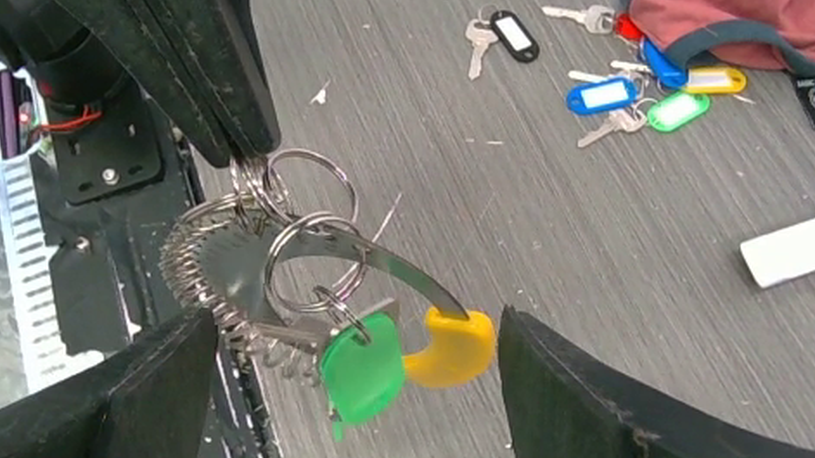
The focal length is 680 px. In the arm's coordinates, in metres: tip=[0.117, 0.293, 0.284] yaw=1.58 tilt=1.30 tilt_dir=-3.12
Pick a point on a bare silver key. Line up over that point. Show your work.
Bare silver key: pixel (480, 35)
Spot straight below the gripper: (358, 348)
Error right in the image: about 0.078 m
Error up in the image: about 0.299 m
Image right, in the arm's axes = (cos(yaw), sin(yaw)) = (cos(1.58), sin(1.58)) = (-0.009, 1.000)
Image up, in the arm's axes = (-sin(yaw), cos(yaw)) = (-1.000, -0.009)
Move = error right * image right + error up * image up = 0.078 * (-0.009, 1.000) + 0.299 * (-1.000, -0.009) = (-0.300, 0.075) m
Goal = tip + move = (0.117, 0.293) + (-0.300, 0.075) = (-0.183, 0.368) m
Distance to move = sqrt((-0.300)^2 + 0.075^2) = 0.309 m
Lined up before moving (within 0.02 m)? 0.309 >= 0.02, so no
